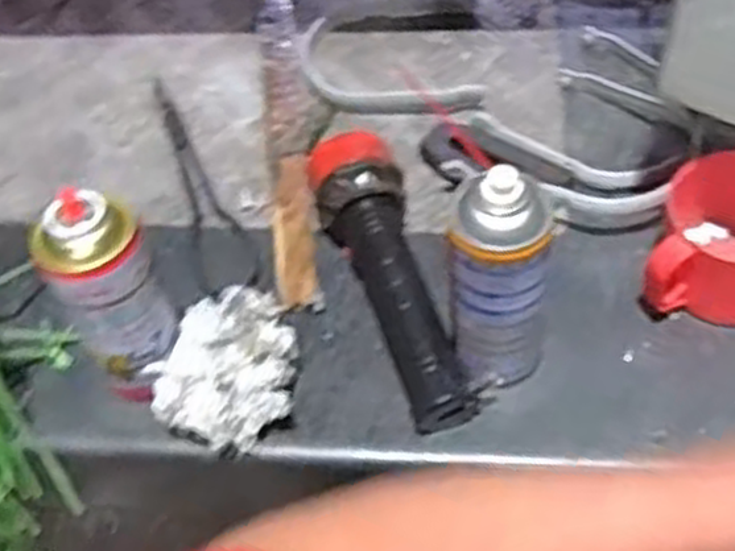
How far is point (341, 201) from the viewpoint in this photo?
743 millimetres

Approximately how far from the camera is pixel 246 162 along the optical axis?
2.786ft

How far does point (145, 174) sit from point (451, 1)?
0.35 metres

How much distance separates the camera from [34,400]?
0.74 m

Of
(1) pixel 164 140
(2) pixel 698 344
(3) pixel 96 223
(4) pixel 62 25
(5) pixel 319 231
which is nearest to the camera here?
(3) pixel 96 223

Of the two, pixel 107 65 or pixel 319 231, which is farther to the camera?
pixel 107 65

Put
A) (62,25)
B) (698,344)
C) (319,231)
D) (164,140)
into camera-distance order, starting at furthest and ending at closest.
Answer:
(62,25) → (164,140) → (319,231) → (698,344)

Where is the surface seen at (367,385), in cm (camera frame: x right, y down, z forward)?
(0.0, 7.9, 70.5)

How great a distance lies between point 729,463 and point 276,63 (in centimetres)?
64.6

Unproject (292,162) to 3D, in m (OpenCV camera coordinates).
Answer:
(-0.064, -0.095, 0.835)

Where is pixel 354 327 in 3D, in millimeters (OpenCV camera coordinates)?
(-10, 39, 735)

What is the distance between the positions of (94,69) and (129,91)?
0.06 meters

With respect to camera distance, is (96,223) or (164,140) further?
(164,140)

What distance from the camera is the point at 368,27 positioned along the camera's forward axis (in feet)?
3.12

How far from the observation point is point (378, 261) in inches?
28.44

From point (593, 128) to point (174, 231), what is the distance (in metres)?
0.37

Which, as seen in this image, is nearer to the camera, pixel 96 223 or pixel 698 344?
pixel 96 223

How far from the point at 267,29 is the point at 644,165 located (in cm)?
38.6

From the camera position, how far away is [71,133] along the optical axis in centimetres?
88.7

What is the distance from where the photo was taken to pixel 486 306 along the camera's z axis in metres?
0.62

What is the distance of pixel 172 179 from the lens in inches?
33.21

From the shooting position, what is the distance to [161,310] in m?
0.67

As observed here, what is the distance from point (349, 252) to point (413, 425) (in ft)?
0.52
